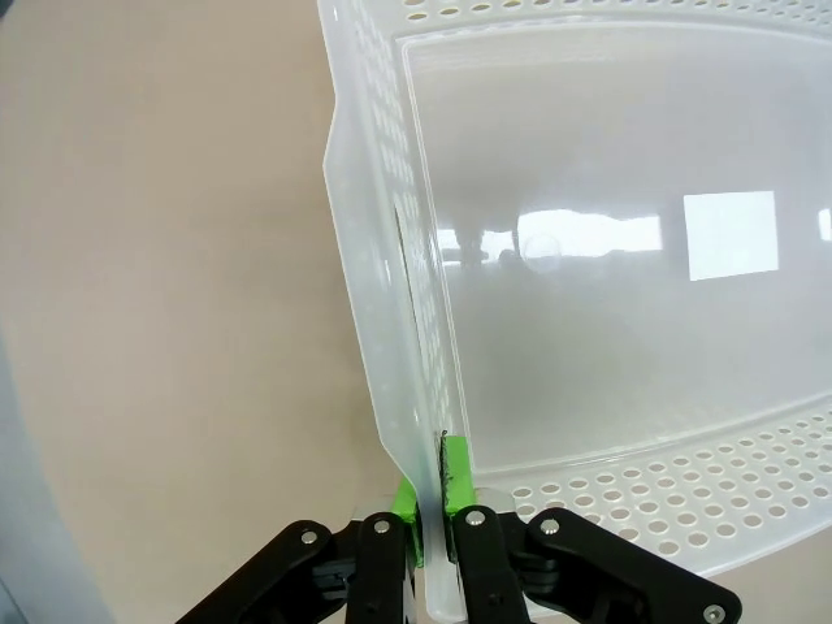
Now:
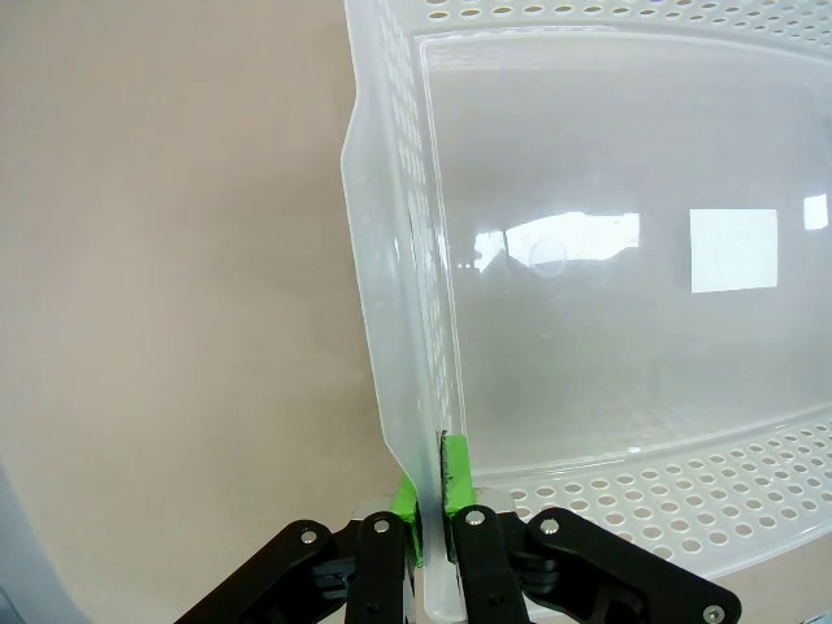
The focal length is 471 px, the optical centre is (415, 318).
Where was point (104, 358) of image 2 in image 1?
[192, 374]
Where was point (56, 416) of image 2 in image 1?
[123, 435]
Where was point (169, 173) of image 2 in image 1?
[288, 175]
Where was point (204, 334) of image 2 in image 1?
[323, 351]
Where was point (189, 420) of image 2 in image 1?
[294, 442]
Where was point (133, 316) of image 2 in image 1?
[234, 330]
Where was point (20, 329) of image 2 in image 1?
[82, 339]
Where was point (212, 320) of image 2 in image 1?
[334, 336]
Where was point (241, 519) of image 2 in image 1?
hidden
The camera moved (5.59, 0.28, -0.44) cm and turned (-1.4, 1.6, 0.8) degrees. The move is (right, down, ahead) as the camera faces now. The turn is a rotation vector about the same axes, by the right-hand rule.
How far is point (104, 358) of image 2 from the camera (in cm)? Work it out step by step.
Match in image 1: (192, 374)
Lens distortion: too large to triangulate
Estimated depth ≈ 23.0 cm
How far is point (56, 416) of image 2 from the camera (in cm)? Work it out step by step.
Match in image 1: (123, 435)
Lens distortion: too large to triangulate
Estimated depth ≈ 24.9 cm
